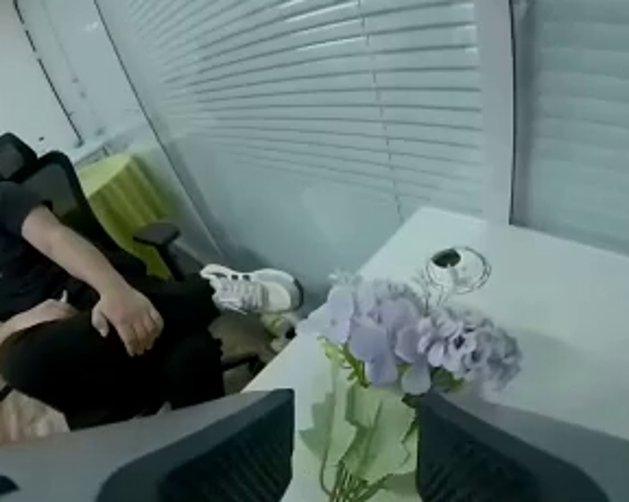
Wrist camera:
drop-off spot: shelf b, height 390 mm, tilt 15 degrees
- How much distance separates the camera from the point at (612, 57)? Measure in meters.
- 0.180 m.
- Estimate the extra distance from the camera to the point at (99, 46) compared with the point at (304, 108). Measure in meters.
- 0.525 m.
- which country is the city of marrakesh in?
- morocco
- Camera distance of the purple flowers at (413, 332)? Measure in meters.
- 0.155 m.
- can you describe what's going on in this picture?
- someone in dark clothes is sitting in a black office chair with one leg crossed over the other, next to a wall of glass and blinds. in front there's a white table with a bunch of pale flowers and a small round item on it. the dark jaws of a gripper poke in from the bottom.
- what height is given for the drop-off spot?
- 390 mm
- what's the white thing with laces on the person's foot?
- it's a white sneaker.
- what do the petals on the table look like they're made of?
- probably fabric, like fake flowers
